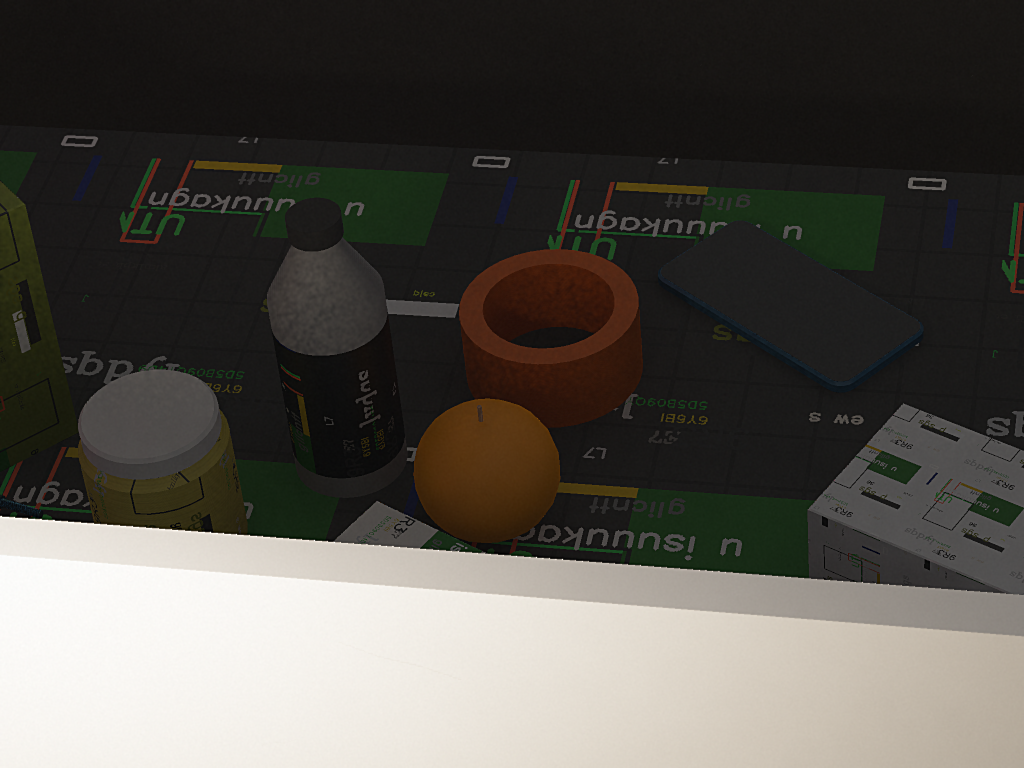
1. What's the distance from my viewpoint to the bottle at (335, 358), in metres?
Somewhere near 1.61 metres.
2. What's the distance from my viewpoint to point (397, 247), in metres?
Somewhere near 1.84 metres.
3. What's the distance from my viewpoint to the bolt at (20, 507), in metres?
Somewhere near 1.68 metres.
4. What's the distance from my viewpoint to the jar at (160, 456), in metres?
Somewhere near 1.57 metres.
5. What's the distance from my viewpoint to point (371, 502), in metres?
Somewhere near 1.67 metres.
